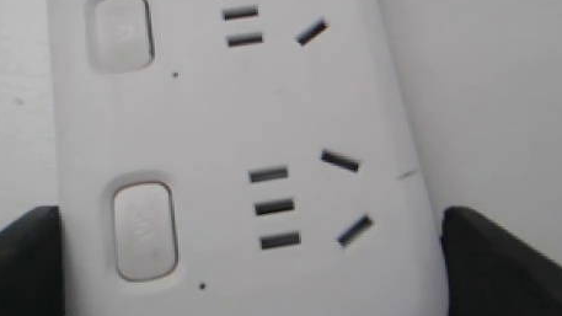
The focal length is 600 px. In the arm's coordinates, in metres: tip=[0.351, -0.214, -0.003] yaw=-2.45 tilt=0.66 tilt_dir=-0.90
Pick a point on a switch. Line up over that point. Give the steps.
Switch: at (146, 251)
Where the gripper would land: (258, 275)
Offset right in the image ~ -0.020 m
Offset up in the image ~ 0.004 m
Image right, in the arm's axes = (cos(yaw), sin(yaw)) = (cos(-2.45), sin(-2.45)) = (-0.770, -0.638)
Image up, in the arm's axes = (-sin(yaw), cos(yaw)) = (0.638, -0.770)
Move = offset right * image right + offset up * image up = -0.020 * (-0.770, -0.638) + 0.004 * (0.638, -0.770) = (0.018, 0.010) m
New position = tip + move = (0.351, -0.214) + (0.018, 0.010) = (0.369, -0.204) m
Length of the move = sqrt(0.018**2 + 0.010**2) = 0.021 m
Already lined up (within 0.02 m)? 0.021 >= 0.02, so no
